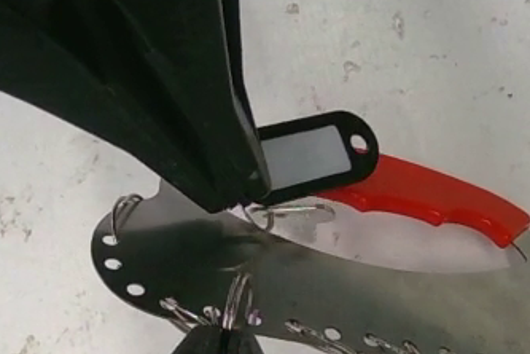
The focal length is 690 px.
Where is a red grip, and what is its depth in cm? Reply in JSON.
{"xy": [405, 188], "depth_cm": 22.3}
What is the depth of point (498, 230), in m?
0.222
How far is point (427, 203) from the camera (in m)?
0.222
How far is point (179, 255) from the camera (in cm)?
17.6
